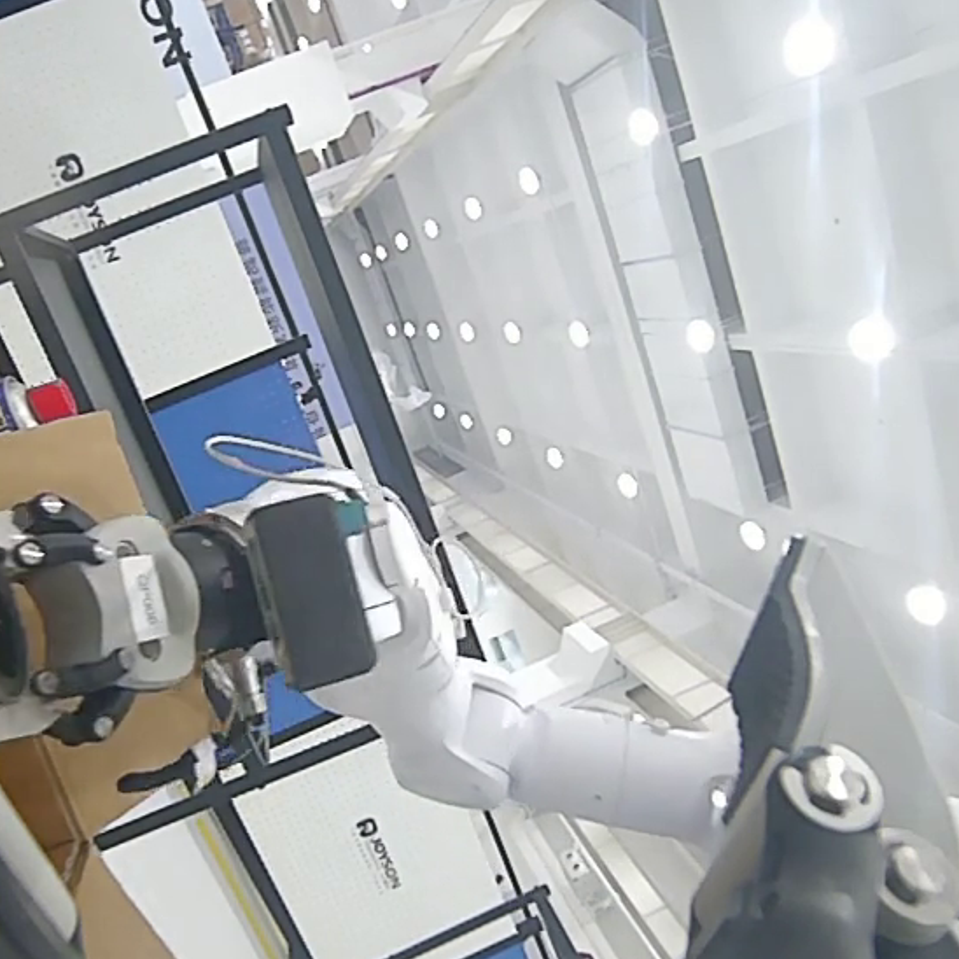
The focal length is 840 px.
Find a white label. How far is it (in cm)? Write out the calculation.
Location: (140, 583)
Edge pixels: (135, 555), (155, 639)
Span in pixels = √((155 - 135)² + (639 - 555)²) = 86 px
True span ≈ 3.4 cm
Distance = focal length × true span / span in pixels = 840 × 3.4 / 86 = 33.2 cm
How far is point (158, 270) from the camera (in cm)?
296.5
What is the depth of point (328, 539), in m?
0.299
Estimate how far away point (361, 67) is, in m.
7.167
